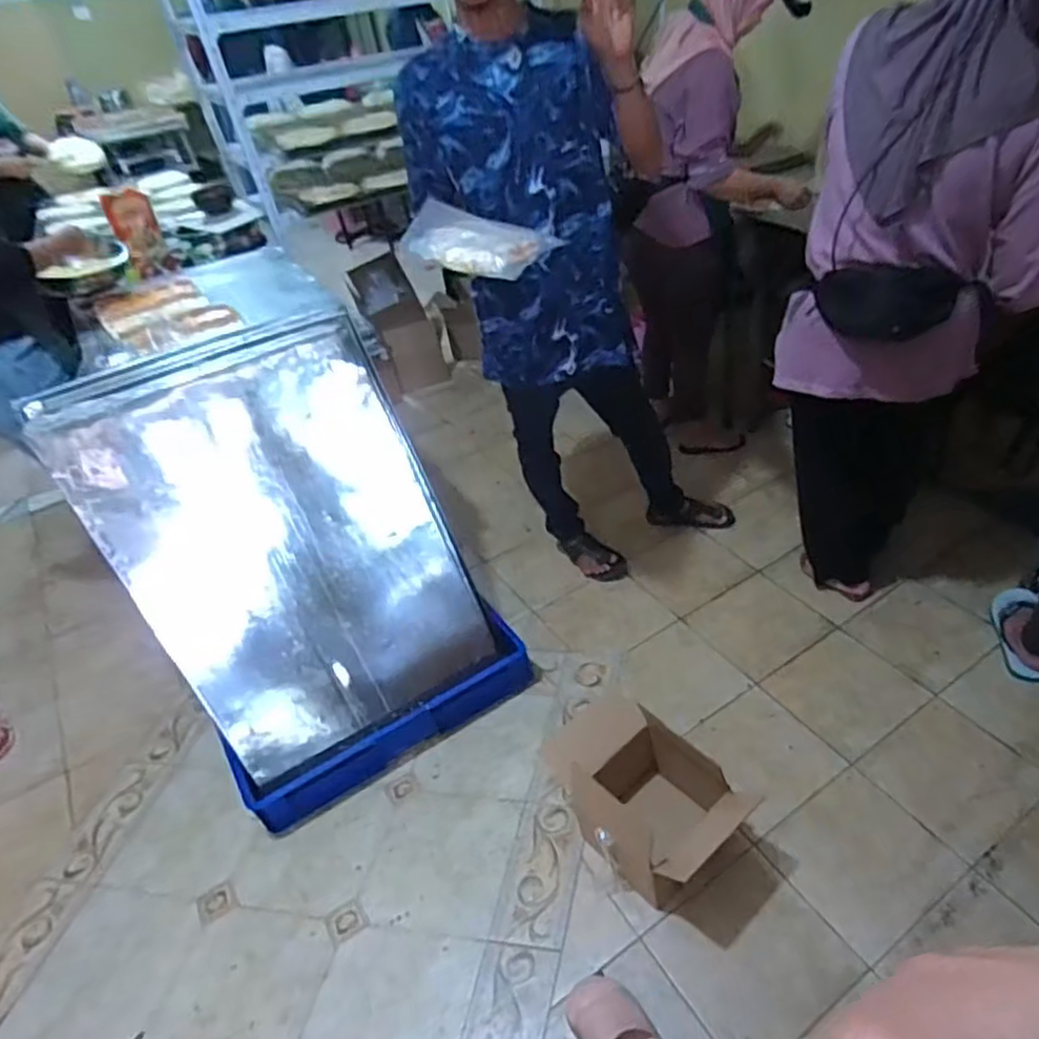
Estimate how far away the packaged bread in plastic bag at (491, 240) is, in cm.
125.5
